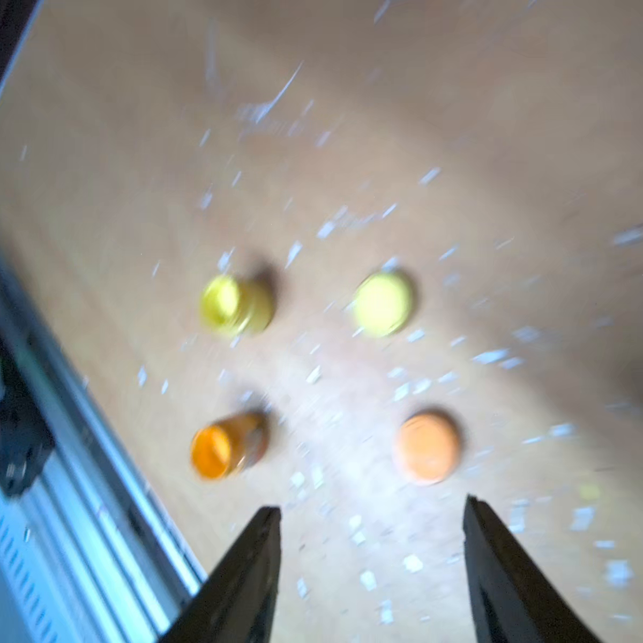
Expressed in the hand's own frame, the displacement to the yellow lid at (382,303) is 1 centimetre right, 0 centimetres up and 12 centimetres forward.
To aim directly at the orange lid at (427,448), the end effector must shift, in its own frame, down.
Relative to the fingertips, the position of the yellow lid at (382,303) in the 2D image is higher.
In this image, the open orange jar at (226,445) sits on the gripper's left.
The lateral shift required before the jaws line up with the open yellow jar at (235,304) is 8 centimetres left.
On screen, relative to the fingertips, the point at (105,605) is lower.
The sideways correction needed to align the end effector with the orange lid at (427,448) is 3 centimetres right.
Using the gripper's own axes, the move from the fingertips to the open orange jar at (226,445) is 8 centimetres left, 7 centimetres down and 9 centimetres forward.
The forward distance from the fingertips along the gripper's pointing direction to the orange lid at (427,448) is 8 centimetres.
